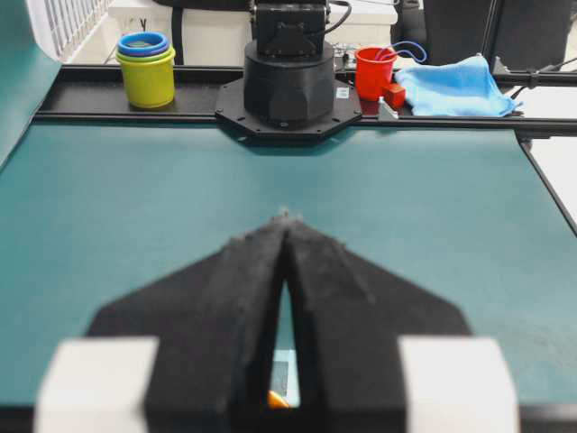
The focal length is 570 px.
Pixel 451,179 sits 71.0 centimeters from the camera.
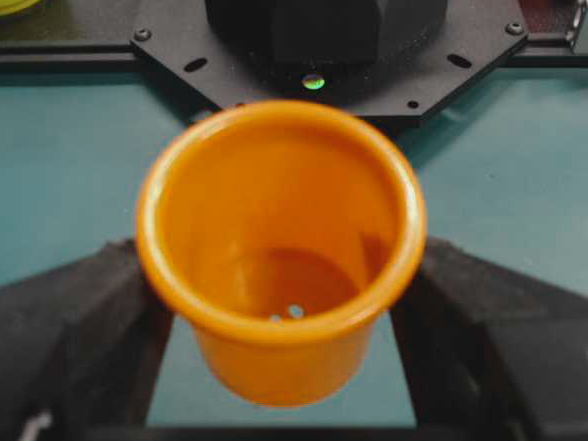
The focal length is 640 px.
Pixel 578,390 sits 7.1 centimeters from the camera.
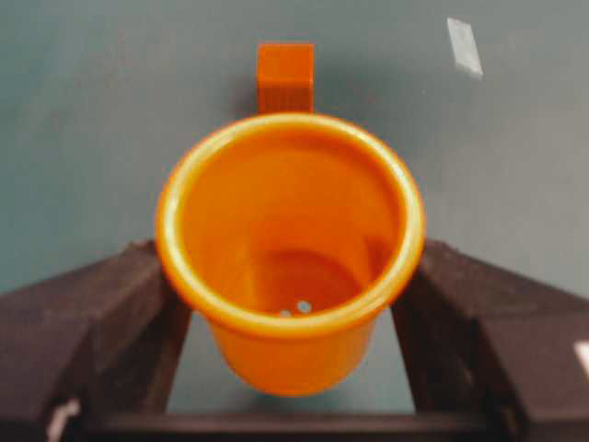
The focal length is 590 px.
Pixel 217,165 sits 13.2 centimeters from the camera.
